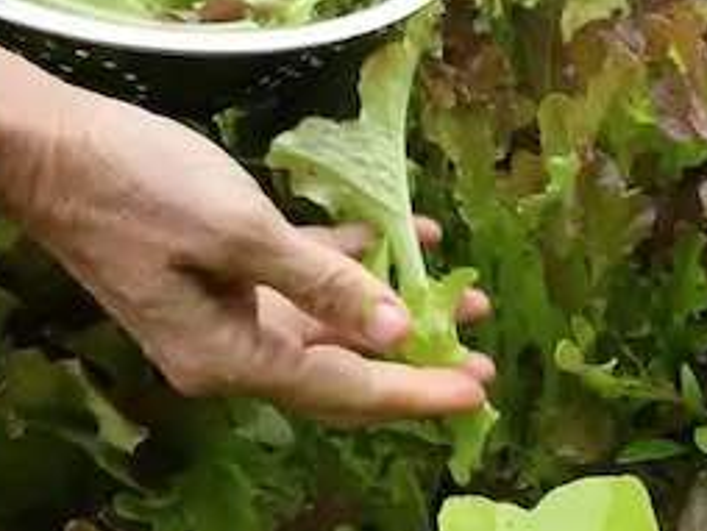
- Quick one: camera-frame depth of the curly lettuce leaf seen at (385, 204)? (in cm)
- Looking through the camera, the curly lettuce leaf seen at (385, 204) is about 99.8 cm away.
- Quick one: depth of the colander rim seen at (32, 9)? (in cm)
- Looking through the camera, the colander rim seen at (32, 9) is about 102.1 cm away.
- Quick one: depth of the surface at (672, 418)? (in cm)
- Looking through the camera, the surface at (672, 418) is about 109.0 cm away.
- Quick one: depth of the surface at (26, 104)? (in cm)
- Looking through the camera, the surface at (26, 104) is about 87.8 cm away.
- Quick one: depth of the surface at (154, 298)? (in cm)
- Looking through the camera, the surface at (154, 298) is about 88.3 cm away.
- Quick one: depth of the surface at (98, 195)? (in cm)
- Looking through the camera, the surface at (98, 195) is about 87.9 cm away.
